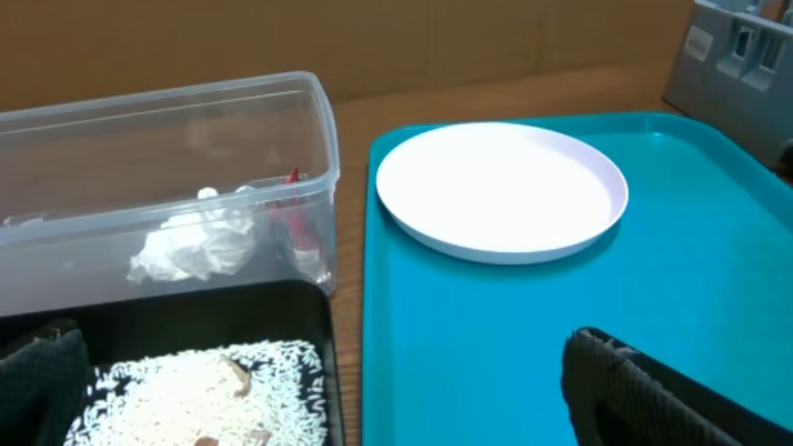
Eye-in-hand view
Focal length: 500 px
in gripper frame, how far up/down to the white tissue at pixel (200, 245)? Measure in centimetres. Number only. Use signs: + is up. -9.1
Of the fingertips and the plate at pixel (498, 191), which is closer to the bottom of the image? the fingertips
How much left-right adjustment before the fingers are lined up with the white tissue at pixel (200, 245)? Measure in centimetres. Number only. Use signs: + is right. -7.2
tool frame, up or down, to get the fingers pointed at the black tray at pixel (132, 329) down
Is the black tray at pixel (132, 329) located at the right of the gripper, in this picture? no
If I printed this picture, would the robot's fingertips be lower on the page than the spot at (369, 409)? no
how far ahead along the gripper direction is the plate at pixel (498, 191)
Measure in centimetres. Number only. 28.7
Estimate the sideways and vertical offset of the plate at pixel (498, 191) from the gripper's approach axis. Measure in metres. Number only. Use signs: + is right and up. [0.139, -0.121]
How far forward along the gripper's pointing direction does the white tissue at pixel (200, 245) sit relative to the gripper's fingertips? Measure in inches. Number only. 6.5
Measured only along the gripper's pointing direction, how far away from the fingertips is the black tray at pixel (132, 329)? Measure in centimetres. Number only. 14.8
